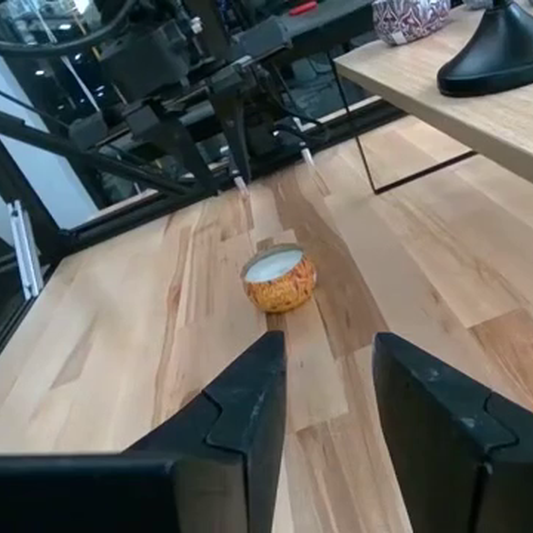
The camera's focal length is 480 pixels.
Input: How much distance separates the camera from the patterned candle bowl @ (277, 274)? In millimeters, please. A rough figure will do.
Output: The z-distance from the camera to the patterned candle bowl @ (277, 274) is 390 mm.
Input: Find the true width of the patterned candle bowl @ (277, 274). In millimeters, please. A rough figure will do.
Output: The patterned candle bowl @ (277, 274) is roughly 59 mm across.
